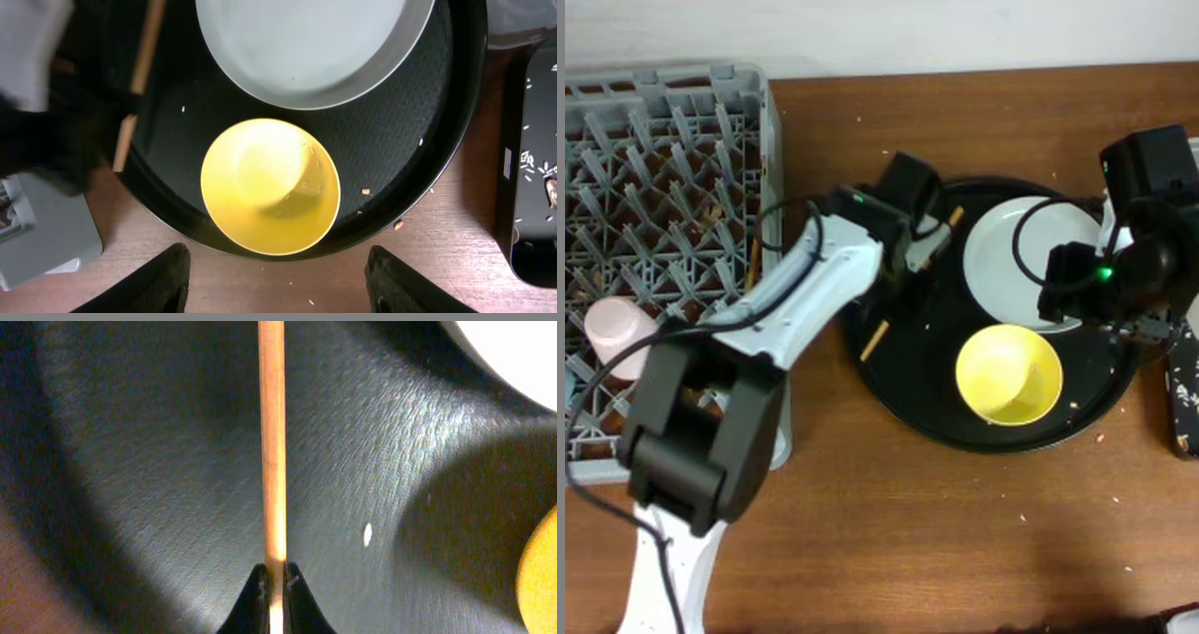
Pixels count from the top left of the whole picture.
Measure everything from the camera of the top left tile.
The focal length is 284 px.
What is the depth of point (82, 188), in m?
0.189
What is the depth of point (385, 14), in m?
0.226
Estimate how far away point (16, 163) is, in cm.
16.3
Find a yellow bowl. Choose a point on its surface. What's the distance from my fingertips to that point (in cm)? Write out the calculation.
Where the fingertips would meet: at (275, 259), depth ≈ 9.5 cm
Yellow bowl: at (270, 188), depth ≈ 28.5 cm
Ahead = object depth − fingertip depth = 28.5 − 9.5 = 19.0 cm
Right of the fingertips ≈ -0.5 cm
Down from the fingertips ≈ -0.2 cm
Total distance = √(ahead² + right² + down²) = √(19.0² + (-0.5)² + (-0.2)²) = 19.0 cm
